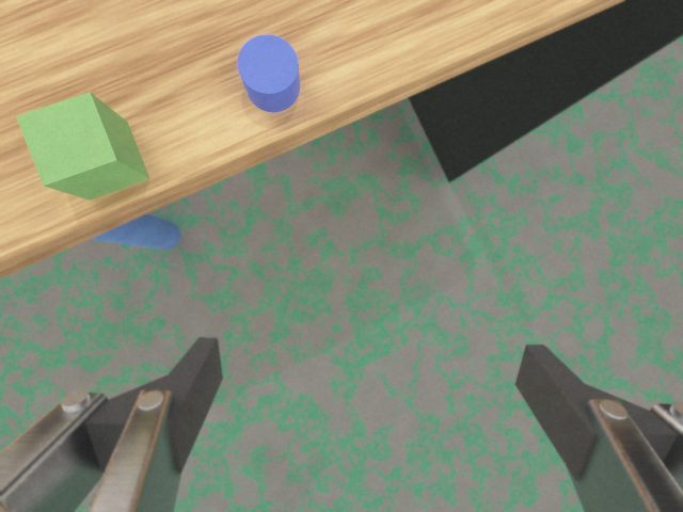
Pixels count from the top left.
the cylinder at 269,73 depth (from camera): 18 centimeters
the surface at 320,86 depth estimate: 20 centimeters
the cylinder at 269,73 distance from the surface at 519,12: 15 centimeters
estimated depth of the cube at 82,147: 16 centimeters
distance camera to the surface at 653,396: 121 centimeters
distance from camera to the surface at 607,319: 121 centimeters
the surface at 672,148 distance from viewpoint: 125 centimeters
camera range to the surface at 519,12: 21 centimeters
